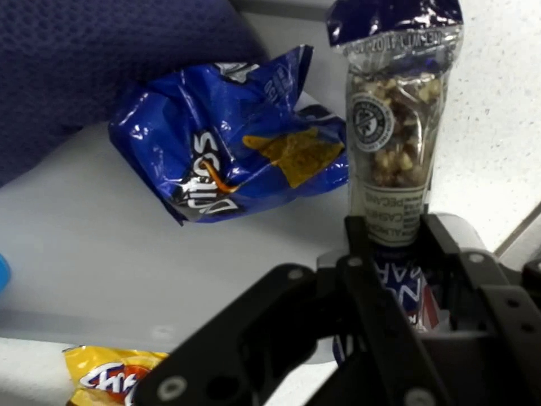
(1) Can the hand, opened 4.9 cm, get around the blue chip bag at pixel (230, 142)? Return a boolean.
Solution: False
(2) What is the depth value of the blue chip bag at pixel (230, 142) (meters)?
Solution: Roughly 0.208 m.
